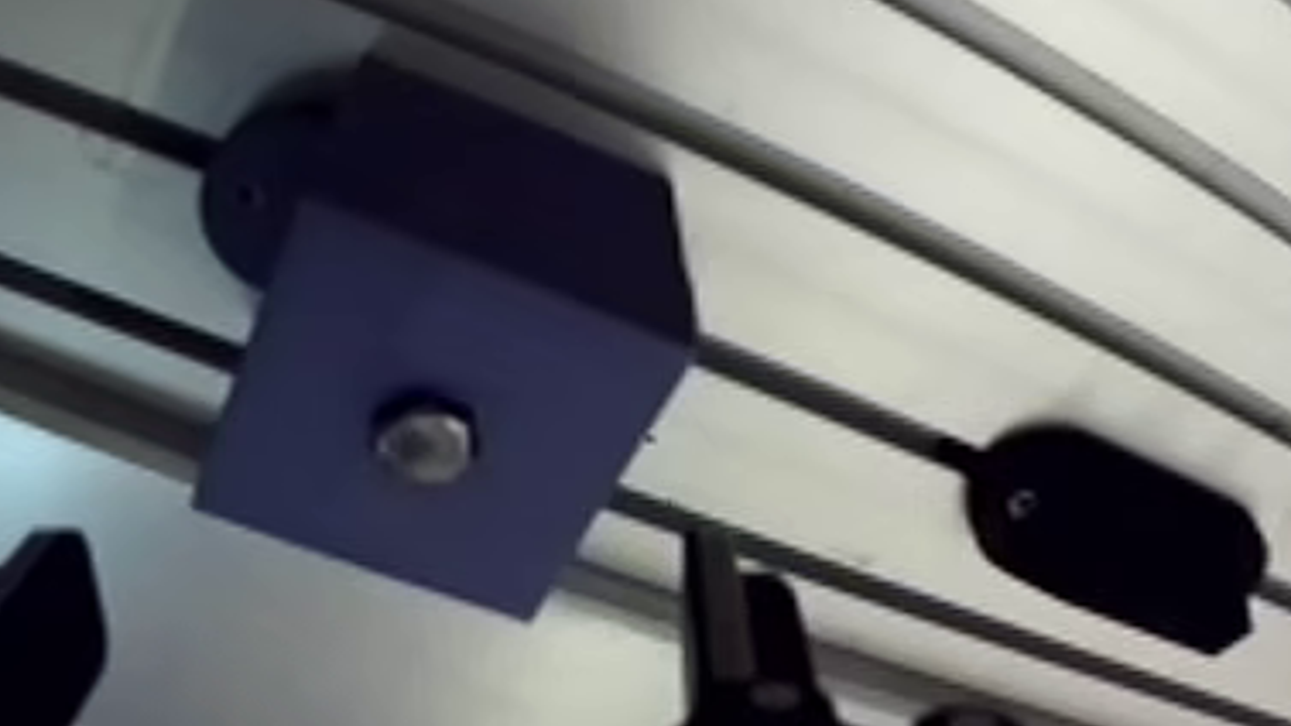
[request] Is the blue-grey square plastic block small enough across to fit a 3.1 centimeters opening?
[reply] no
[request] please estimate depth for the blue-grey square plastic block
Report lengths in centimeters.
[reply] 22.5 centimeters
